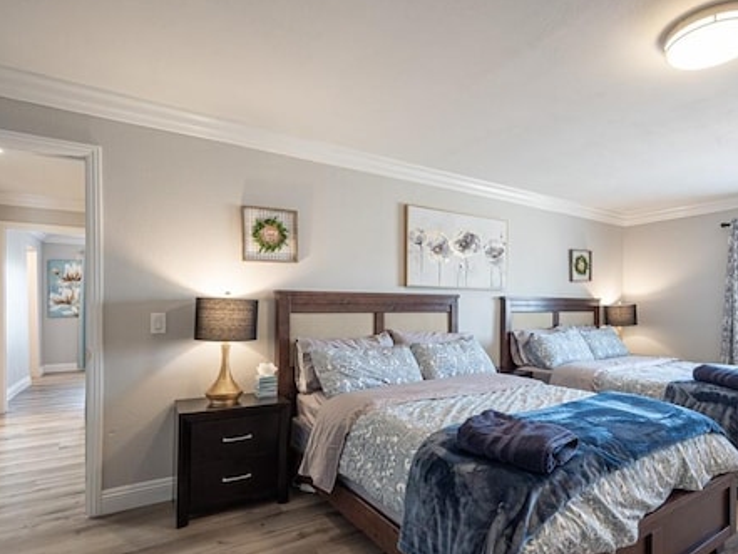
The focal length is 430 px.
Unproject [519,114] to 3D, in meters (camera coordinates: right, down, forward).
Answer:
(0.97, -1.02, 2.74)

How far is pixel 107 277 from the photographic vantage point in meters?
2.84

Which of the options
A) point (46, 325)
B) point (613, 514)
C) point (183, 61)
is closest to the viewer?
point (613, 514)

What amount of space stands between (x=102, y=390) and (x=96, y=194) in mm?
1169

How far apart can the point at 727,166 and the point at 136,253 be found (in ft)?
15.1

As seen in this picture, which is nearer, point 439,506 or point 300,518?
point 439,506

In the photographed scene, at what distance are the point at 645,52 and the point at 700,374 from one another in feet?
7.55

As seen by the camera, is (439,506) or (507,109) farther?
(507,109)

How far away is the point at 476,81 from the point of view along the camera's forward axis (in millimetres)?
2371

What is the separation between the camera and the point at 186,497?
8.25 feet

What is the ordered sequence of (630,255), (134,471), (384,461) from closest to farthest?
(384,461) → (134,471) → (630,255)

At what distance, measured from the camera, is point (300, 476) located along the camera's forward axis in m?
2.85

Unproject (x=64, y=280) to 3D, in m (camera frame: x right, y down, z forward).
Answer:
(-5.31, 0.11, 8.43)

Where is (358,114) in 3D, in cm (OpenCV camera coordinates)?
(-4, -102, 288)

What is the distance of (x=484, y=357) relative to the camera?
11.4 feet

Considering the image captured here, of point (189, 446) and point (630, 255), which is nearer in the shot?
point (189, 446)

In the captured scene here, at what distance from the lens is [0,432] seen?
4.52m

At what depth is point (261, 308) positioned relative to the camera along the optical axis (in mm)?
3237

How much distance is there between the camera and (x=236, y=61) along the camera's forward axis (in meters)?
2.36

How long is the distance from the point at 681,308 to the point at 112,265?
18.3ft

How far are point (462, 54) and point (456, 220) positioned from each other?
2.06m

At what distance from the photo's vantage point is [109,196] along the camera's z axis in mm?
2879

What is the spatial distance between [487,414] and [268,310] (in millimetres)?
1947
